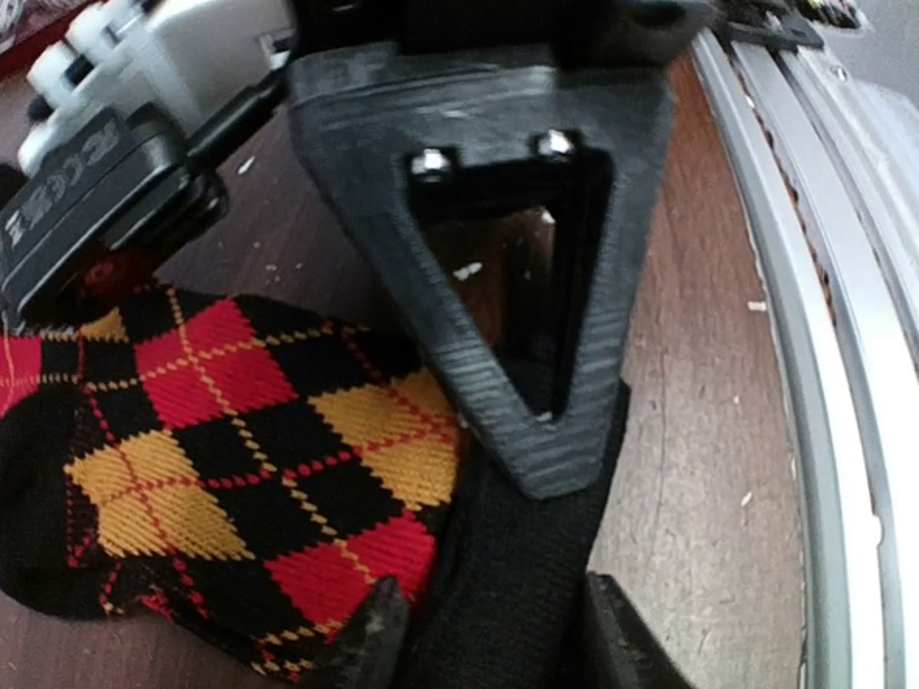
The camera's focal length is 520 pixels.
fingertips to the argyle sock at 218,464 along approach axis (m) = 0.02
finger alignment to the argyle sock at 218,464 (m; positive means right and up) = -0.06, 0.02
